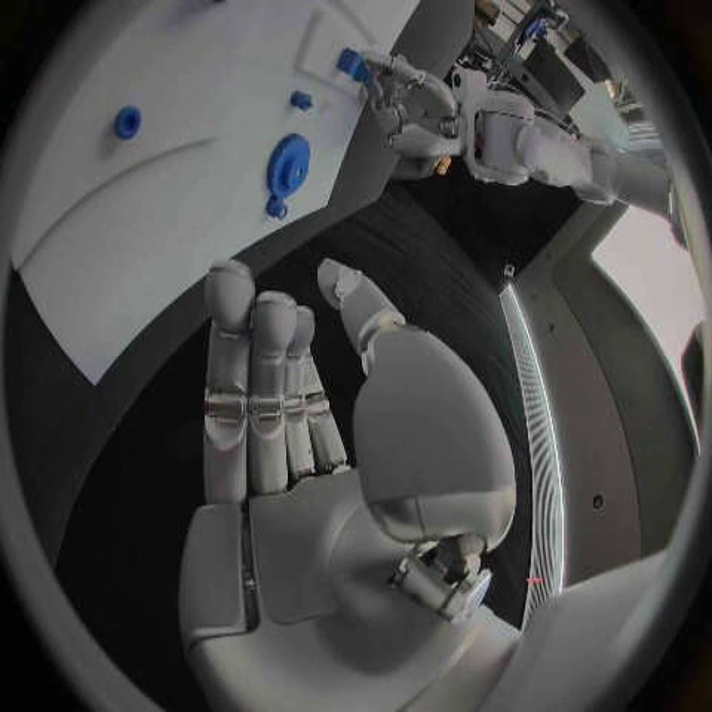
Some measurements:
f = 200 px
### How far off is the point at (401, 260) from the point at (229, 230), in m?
Around 1.362 m.

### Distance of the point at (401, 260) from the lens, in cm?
Around 135.2 cm.

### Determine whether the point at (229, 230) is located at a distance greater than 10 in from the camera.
No.

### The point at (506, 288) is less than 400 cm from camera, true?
Yes.

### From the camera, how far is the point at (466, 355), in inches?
Around 48.5 in.

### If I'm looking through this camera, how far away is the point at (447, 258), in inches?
Around 72.0 in.

